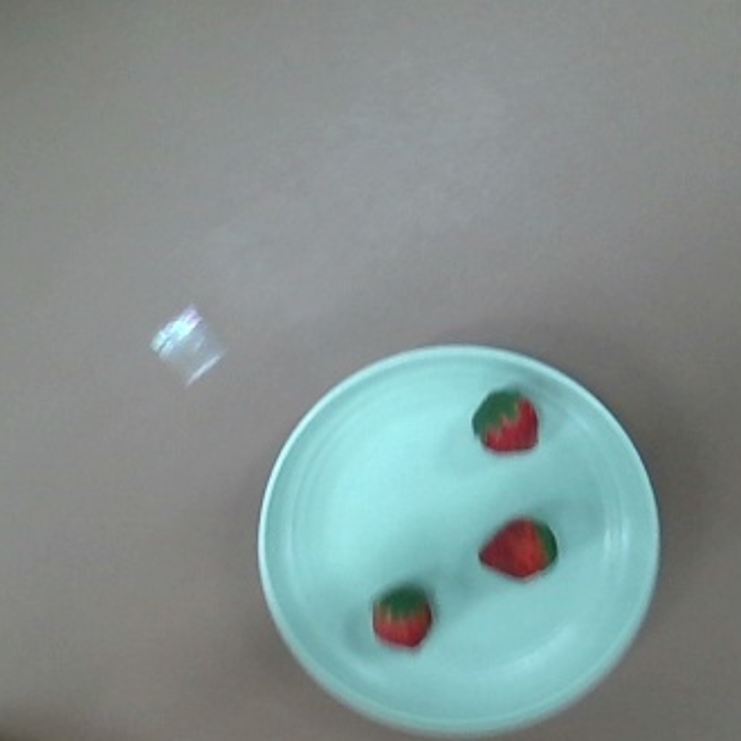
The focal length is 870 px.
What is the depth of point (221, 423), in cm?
44.4
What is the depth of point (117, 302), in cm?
43.0
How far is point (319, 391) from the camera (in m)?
0.439
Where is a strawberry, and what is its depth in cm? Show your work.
Location: (506, 421)
Opposite edges: (472, 421), (537, 421)
Size in the image = 537 - 472 = 65 px
Real size ≈ 3.1 cm
Distance = focal length · real size / size in the image = 870 · 3.1 / 65 = 41.5 cm
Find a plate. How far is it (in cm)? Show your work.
Location: (385, 495)
Opposite edges: (259, 541), (659, 541)
Size in the image = 659 - 259 = 400 px
Real size ≈ 19.7 cm
Distance = focal length · real size / size in the image = 870 · 19.7 / 400 = 42.8 cm
